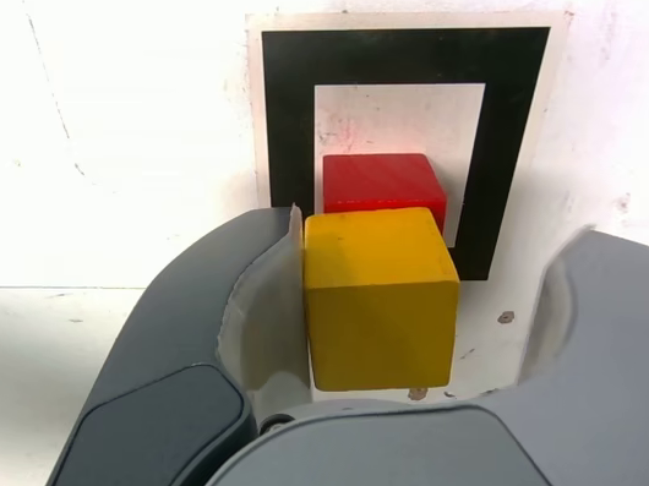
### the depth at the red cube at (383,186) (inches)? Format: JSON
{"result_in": 6.5}

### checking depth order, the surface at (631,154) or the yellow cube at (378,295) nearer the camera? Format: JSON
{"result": "yellow cube at (378,295)"}

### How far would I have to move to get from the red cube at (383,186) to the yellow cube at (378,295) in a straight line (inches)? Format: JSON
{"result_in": 2.1}

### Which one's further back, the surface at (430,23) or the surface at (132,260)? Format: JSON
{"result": "surface at (132,260)"}

